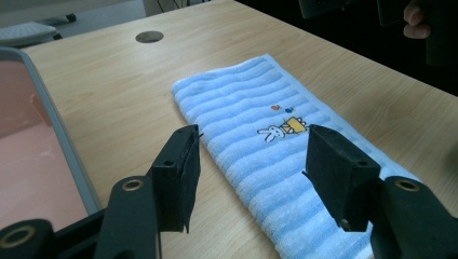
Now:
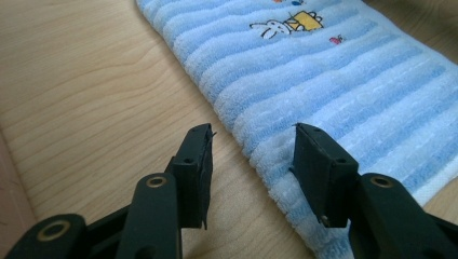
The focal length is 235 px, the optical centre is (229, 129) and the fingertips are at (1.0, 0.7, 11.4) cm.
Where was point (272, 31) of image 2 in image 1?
[272, 136]
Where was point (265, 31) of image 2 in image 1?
[267, 136]
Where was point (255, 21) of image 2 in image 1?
[260, 127]
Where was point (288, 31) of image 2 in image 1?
[283, 134]
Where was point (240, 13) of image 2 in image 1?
[250, 121]
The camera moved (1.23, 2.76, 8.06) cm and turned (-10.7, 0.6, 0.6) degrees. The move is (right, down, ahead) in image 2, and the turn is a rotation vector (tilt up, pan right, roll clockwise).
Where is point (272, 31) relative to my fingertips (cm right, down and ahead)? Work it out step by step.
In image 1: (272, 136)
Lens distortion: small
With the camera's turn undone = (272, 136) rotated by (10.7, -0.6, -0.6) degrees = (270, 91)
Parallax in y = 91 − 31 = 60 px
Pixels from centre = 91 − 129 = -38 px
Depth = (focal length × move down − pixels from centre × move ahead) / parallax = (235 × 2.76 − (-38) × 8.06) / 60 = (648.6 − (-306.28)) / 60 = 954.88 / 60 = 15.9 cm
Right of the camera = (x − centre x) × depth / focal length = (272 − 229) × 15.9 / 235 = 2.9 cm
Down from the camera = (y − centre y) × depth / focal length = (31 − 129) × 15.9 / 235 = -6.6 cm
Offset = (right, down, depth) − fingertips = (2.9, -6.6, 15.9) − (1.0, 0.7, 11.4) = (1.9, -7.3, 4.5) cm
Between the fingers? no
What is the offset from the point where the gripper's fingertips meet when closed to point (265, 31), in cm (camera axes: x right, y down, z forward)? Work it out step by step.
In image 1: (267, 136)
Lens distortion: small
With the camera's turn undone = (267, 136) rotated by (10.7, -0.6, -0.6) degrees = (265, 91)
Parallax in y = 91 − 31 = 60 px
Pixels from centre = 91 − 129 = -38 px
Depth = (focal length × move down − pixels from centre × move ahead) / parallax = (235 × 2.76 − (-38) × 8.06) / 60 = (648.6 − (-306.28)) / 60 = 954.88 / 60 = 15.9 cm
Right of the camera = (x − centre x) × depth / focal length = (265 − 229) × 15.9 / 235 = 2.4 cm
Down from the camera = (y − centre y) × depth / focal length = (31 − 129) × 15.9 / 235 = -6.6 cm
Offset = (right, down, depth) − fingertips = (2.4, -6.6, 15.9) − (1.0, 0.7, 11.4) = (1.4, -7.3, 4.5) cm
Between the fingers? no
